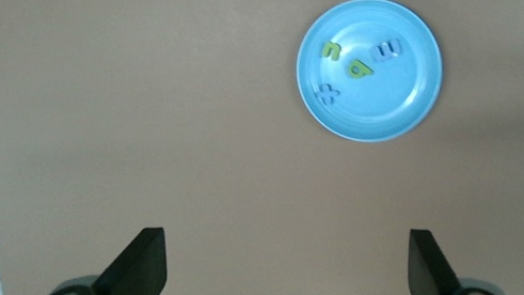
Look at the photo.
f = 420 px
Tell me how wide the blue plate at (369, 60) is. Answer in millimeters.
198mm

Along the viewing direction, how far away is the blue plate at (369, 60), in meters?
0.589m

